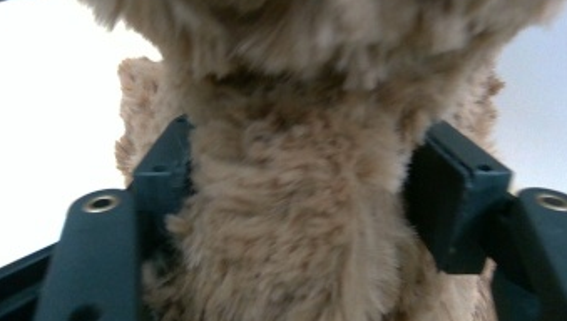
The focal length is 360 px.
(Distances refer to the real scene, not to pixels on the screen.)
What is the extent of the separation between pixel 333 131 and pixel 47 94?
10.05 inches

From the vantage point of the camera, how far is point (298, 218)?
71 millimetres

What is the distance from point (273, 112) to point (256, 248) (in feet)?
0.091

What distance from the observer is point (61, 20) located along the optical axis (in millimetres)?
310

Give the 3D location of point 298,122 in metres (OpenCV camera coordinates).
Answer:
(0.003, -0.008, 0.076)

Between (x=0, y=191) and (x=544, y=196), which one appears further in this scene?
(x=0, y=191)

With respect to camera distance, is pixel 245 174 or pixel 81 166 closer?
pixel 245 174

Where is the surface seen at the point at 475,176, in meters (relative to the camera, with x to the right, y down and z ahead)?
(0.038, 0.003, 0.071)

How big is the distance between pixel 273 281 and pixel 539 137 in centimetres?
24.3

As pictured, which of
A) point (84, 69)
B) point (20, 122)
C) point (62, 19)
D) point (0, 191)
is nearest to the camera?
point (0, 191)

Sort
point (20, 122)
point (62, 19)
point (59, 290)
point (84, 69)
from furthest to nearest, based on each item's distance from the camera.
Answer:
1. point (62, 19)
2. point (84, 69)
3. point (20, 122)
4. point (59, 290)

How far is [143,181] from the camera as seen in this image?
0.240ft

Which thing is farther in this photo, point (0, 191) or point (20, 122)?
point (20, 122)

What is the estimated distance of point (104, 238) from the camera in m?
0.062

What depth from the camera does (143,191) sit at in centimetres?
7.4

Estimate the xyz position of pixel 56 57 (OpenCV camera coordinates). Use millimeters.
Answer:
(-178, -81, 280)

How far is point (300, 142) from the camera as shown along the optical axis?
75 mm

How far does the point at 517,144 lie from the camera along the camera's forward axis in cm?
23.8

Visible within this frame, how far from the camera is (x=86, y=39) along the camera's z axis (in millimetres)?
296

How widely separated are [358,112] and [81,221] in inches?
2.27

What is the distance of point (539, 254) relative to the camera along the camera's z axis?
0.061m

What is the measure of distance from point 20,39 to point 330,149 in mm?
326
